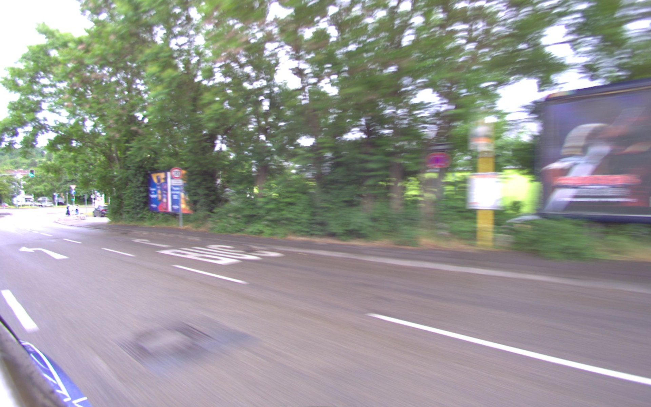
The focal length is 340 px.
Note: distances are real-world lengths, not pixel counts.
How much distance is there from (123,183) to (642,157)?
2794 centimetres

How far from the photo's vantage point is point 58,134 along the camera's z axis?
2418 centimetres

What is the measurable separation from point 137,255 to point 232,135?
31.8 feet

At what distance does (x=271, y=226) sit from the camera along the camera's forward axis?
13.7 m

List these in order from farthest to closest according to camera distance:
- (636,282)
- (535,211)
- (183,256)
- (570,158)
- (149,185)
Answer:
1. (149,185)
2. (183,256)
3. (535,211)
4. (570,158)
5. (636,282)

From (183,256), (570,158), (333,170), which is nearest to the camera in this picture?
(570,158)

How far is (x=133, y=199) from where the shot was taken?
24287 mm

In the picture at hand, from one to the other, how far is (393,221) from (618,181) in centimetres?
506

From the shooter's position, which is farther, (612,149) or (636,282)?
(612,149)

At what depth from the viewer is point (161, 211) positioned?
21.5 metres

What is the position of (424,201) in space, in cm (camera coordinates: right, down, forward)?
(300, -2, 975)

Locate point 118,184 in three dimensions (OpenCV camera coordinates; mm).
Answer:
(-15061, -1288, 25254)

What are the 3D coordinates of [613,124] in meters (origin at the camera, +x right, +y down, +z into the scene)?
(6.06, -1.55, 7.01)

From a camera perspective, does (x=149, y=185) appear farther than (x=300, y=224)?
Yes

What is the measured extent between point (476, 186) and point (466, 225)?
989mm

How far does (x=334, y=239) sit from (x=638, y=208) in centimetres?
739

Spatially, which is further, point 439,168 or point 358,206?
point 358,206

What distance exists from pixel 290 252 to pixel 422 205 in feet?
13.4

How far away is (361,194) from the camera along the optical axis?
10862mm

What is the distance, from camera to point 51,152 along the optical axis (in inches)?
1022

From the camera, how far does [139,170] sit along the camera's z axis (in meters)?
24.1

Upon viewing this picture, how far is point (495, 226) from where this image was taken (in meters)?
8.67

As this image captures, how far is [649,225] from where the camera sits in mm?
6833
